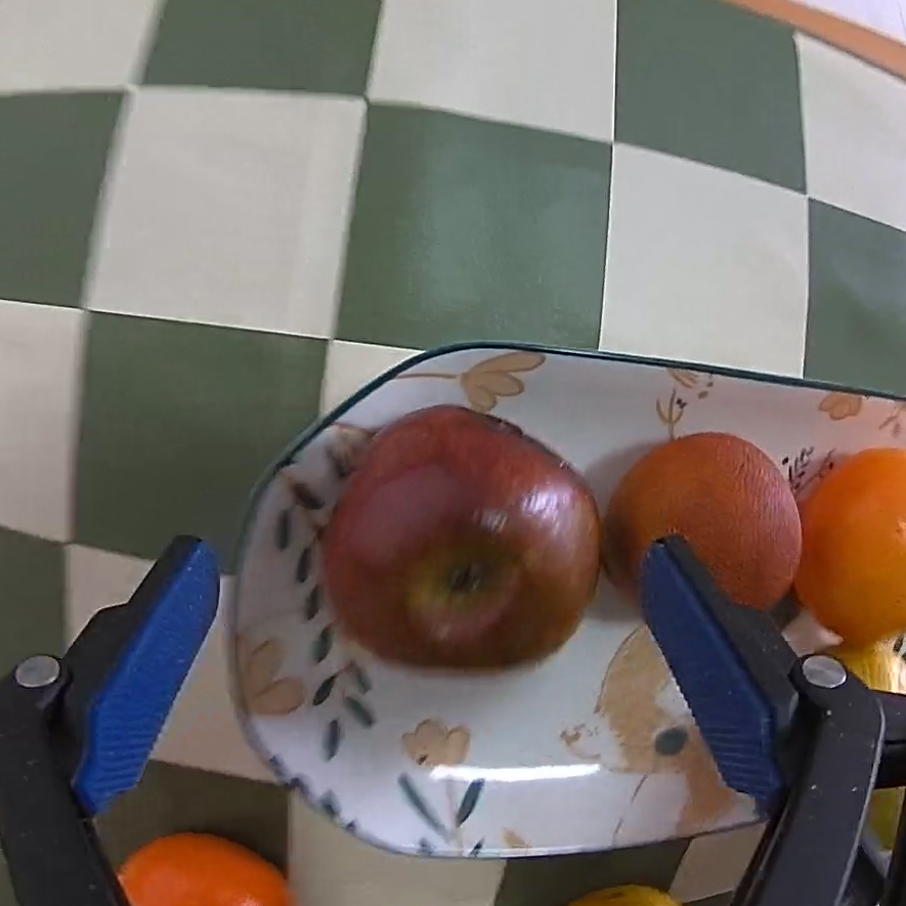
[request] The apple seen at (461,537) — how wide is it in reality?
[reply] 2.3 inches
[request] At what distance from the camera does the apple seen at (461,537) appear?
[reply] 4.6 inches
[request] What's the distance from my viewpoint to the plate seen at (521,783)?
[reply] 6.6 inches
